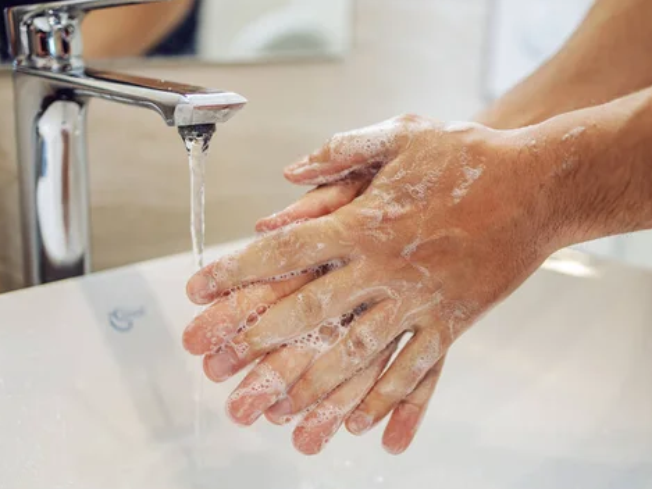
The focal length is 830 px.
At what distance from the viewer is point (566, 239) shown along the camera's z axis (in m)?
0.54

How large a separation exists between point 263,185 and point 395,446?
1.31 ft

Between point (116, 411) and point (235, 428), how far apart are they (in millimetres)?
100

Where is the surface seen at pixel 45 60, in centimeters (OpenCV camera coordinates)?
(-20, -13, 59)

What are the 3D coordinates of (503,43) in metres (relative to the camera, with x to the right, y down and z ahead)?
(0.22, -0.25, 1.05)

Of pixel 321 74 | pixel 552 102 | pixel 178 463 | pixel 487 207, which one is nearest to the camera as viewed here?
pixel 487 207

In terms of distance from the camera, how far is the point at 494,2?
1046 mm

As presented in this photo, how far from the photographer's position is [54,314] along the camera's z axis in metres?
0.60

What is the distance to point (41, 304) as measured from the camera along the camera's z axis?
1.95 ft

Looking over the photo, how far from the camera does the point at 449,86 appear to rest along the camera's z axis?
1.04m

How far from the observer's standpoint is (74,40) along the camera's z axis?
0.59 meters

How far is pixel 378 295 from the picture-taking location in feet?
1.73

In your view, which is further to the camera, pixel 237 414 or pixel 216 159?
pixel 216 159

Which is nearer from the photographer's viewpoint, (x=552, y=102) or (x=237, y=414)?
(x=237, y=414)

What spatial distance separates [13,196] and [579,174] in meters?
0.46

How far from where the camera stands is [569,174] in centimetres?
51

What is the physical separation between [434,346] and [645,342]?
241mm

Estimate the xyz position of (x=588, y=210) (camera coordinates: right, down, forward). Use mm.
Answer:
(164, -21, 520)

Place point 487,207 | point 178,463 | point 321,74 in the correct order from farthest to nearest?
point 321,74 > point 178,463 > point 487,207

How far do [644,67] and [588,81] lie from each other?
6 centimetres

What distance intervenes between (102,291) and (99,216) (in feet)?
0.53

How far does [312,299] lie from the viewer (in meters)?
0.52

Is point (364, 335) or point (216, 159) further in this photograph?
point (216, 159)
